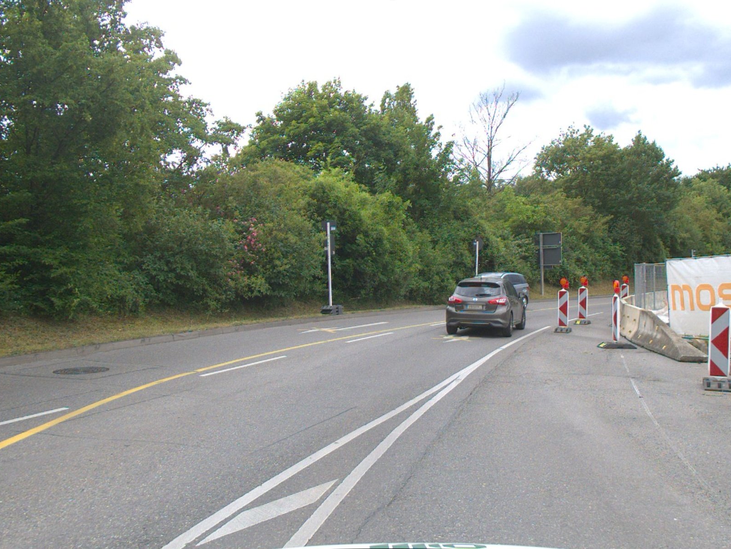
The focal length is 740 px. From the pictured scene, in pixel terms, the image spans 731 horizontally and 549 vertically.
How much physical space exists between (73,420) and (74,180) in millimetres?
9643

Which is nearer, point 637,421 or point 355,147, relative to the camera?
point 637,421

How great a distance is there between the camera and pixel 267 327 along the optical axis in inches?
821

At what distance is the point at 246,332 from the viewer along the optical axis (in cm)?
1971

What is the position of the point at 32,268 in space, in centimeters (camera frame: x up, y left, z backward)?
(12, 744, -1673)

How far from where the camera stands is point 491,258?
38574 mm

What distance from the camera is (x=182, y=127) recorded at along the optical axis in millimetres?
25460

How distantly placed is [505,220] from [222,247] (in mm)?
29283

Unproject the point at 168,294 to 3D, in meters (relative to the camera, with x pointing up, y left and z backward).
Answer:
(-0.54, 5.45, -20.58)

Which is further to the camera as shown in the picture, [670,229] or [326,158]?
[670,229]

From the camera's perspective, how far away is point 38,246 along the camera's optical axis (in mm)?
17135

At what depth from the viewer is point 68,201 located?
55.8ft

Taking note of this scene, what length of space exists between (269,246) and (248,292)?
161cm

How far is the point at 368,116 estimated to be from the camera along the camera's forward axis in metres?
40.2

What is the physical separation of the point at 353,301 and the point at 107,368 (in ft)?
56.9

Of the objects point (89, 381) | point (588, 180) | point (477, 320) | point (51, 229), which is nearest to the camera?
point (89, 381)

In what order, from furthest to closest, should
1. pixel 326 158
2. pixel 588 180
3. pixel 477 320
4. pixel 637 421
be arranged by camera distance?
pixel 588 180
pixel 326 158
pixel 477 320
pixel 637 421

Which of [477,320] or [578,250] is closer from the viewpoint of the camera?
[477,320]

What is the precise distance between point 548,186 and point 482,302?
39.9 meters

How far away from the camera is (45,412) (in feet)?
27.8

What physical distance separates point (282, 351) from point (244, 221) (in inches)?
373

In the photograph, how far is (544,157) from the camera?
2253 inches

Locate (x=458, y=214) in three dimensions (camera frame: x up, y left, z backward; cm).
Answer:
(302, -494, -3888)
